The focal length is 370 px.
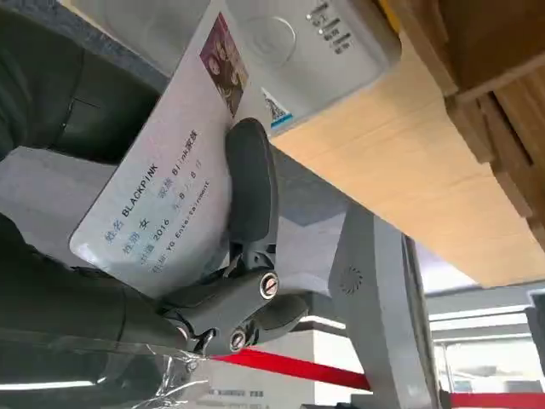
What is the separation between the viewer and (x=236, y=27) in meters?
0.141

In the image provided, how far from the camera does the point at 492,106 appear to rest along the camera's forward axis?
5.71 inches

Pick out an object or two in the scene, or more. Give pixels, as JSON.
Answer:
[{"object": "white sensor", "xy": [292, 51]}, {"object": "white printed card", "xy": [163, 187]}]

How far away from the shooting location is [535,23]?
0.099 metres

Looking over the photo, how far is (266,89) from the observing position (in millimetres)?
168

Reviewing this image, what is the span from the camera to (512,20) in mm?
104

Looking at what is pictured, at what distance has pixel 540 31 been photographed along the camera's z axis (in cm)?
9.7
